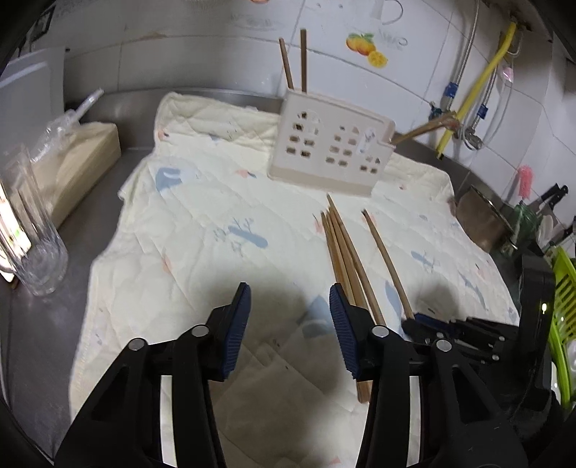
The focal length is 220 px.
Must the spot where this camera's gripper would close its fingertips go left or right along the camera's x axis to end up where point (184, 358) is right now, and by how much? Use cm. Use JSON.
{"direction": "left", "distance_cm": 3.6}

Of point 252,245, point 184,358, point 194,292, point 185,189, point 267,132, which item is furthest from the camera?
point 267,132

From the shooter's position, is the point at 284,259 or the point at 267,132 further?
the point at 267,132

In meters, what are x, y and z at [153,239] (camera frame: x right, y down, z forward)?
(-0.144, 0.007, 0.202)

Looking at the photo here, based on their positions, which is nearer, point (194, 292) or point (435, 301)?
point (194, 292)

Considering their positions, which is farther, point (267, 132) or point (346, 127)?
point (267, 132)

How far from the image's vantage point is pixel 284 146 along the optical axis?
1.026 feet

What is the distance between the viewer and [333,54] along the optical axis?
317 mm

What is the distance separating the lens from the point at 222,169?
0.325 meters

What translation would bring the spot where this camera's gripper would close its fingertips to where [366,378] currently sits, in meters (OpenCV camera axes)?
(0.028, 0.018, -0.066)

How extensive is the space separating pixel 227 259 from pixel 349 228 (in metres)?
0.176

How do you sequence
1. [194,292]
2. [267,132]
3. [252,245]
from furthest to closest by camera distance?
[267,132], [252,245], [194,292]

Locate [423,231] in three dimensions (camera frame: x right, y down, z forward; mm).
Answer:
(246, -3, 358)

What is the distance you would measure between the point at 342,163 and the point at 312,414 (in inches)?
12.97

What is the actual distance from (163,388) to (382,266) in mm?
267

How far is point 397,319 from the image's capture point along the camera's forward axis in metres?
0.207

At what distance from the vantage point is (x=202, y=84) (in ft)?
1.057

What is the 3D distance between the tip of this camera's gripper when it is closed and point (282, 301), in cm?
7.1

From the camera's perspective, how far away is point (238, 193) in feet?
0.973

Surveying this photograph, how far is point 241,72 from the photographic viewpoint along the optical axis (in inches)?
12.67

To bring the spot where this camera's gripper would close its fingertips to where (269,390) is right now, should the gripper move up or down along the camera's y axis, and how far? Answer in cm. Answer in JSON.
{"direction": "down", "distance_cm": 8.1}

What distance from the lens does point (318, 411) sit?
12.7cm

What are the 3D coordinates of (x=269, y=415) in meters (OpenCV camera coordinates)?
(-0.015, 0.130, 0.118)

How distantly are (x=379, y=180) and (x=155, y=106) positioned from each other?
19.18 inches

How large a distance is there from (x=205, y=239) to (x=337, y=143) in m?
0.230

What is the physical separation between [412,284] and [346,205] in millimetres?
163

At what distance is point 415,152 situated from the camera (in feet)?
1.547
